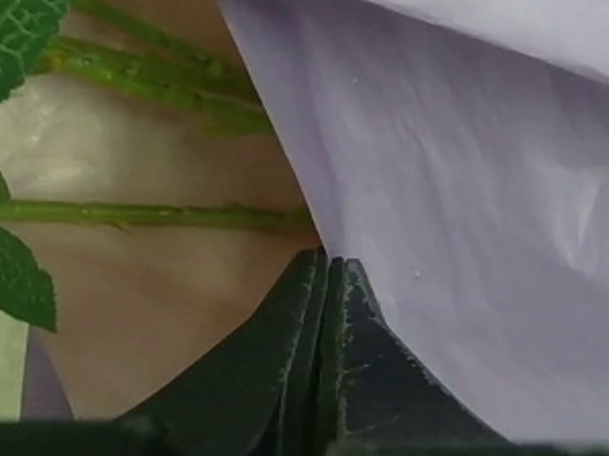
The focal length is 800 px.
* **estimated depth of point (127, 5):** 20 cm
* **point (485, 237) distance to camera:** 22 cm
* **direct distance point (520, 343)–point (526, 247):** 3 cm
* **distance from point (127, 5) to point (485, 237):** 12 cm
